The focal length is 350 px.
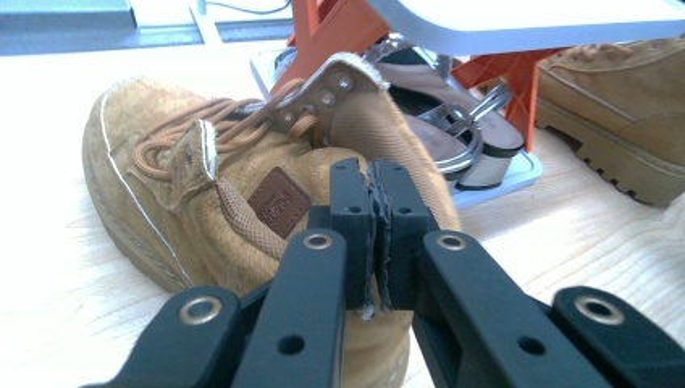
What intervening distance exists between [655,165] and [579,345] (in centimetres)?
41.1

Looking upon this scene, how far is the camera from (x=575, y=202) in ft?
1.17

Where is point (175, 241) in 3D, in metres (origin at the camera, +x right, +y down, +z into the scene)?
(-0.079, 0.023, 0.166)

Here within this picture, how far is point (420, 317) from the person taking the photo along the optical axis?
81mm

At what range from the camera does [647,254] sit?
1.090 ft

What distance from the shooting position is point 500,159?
292 mm

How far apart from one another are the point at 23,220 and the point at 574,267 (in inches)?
16.60

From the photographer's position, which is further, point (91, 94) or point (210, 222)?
point (91, 94)

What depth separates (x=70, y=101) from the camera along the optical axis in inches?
11.80

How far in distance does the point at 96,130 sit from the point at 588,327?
22.3cm

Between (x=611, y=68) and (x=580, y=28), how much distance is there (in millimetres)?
218

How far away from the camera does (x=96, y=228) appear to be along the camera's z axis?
0.24 meters

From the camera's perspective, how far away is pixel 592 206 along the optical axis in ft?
1.18

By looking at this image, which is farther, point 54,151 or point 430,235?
point 54,151

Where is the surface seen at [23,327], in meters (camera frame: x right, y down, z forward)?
(-0.177, 0.074, 0.194)

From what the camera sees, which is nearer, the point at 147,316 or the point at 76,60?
the point at 147,316

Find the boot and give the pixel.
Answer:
(186, 186)

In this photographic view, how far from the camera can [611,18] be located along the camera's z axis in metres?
0.20
